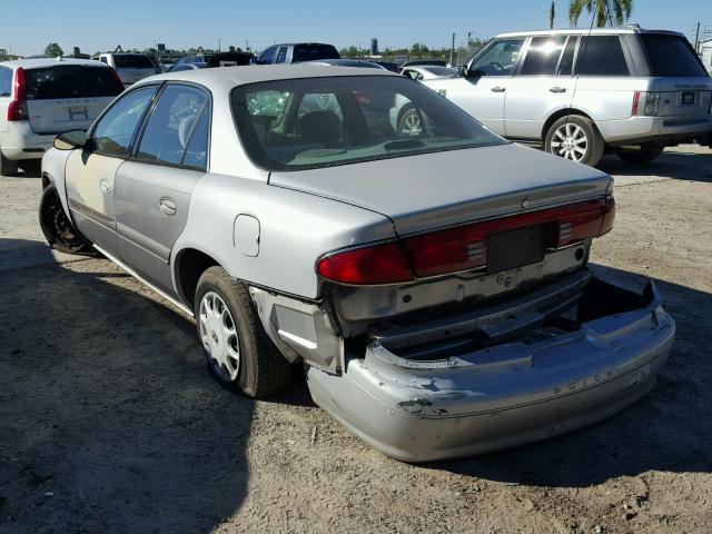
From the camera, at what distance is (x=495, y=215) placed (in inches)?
116

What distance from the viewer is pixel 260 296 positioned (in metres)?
3.18

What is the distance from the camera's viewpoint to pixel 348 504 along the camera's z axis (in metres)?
2.82

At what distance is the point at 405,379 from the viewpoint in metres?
2.73

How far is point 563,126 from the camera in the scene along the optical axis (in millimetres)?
9898

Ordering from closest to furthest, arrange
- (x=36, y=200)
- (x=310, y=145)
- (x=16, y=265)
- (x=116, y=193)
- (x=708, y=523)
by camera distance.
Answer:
1. (x=708, y=523)
2. (x=310, y=145)
3. (x=116, y=193)
4. (x=16, y=265)
5. (x=36, y=200)

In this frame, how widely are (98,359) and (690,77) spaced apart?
8240mm

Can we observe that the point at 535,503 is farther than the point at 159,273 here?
No

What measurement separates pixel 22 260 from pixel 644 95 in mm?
7184

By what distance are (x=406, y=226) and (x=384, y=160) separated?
775 millimetres

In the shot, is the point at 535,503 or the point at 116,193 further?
the point at 116,193

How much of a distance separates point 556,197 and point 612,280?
2.46 meters

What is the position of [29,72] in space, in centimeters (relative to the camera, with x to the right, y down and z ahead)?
(-420, -250, 960)

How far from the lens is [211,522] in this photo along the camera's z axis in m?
2.73

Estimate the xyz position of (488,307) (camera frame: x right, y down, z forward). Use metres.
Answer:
(0.56, 0.17, 3.14)

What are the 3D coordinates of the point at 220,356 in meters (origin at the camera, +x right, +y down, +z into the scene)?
(-0.67, 0.44, 3.68)

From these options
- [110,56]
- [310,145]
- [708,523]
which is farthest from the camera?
[110,56]

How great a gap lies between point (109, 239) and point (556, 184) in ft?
9.67

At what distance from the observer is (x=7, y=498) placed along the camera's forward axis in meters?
2.84

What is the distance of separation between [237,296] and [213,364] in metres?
0.62

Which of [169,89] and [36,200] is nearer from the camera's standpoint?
[169,89]

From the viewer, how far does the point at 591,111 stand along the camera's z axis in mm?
9547

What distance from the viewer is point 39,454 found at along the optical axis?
316cm
